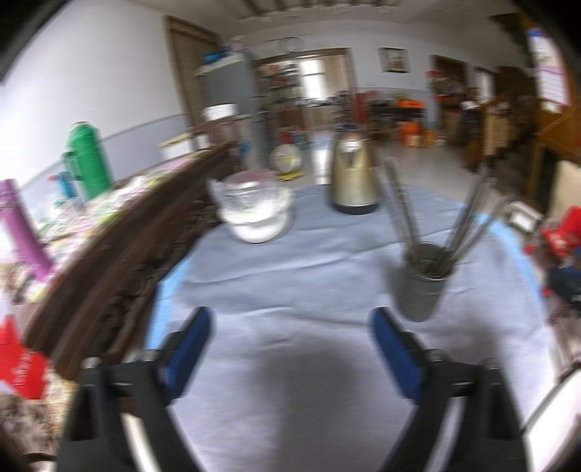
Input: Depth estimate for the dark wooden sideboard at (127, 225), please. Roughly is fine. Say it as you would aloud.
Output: Three hundred seventy-seven millimetres.
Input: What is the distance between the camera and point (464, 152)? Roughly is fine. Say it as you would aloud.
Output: Two thousand eight hundred eighty-six millimetres.
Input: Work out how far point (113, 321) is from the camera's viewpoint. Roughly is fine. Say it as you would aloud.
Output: Three hundred twenty-five millimetres.
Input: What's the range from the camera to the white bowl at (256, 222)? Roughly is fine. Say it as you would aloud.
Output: Four hundred seventy-two millimetres.
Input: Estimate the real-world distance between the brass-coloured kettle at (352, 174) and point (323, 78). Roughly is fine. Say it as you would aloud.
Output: Four thousand six hundred thirty-four millimetres.
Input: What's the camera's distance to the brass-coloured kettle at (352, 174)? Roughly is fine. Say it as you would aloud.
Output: Five hundred thirteen millimetres.
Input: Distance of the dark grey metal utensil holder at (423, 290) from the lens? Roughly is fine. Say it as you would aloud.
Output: Two hundred fifty-three millimetres.
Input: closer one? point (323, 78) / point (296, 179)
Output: Point (296, 179).
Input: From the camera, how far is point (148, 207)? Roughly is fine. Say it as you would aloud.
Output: Four hundred forty-one millimetres.
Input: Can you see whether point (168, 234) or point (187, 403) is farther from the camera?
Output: Point (168, 234).
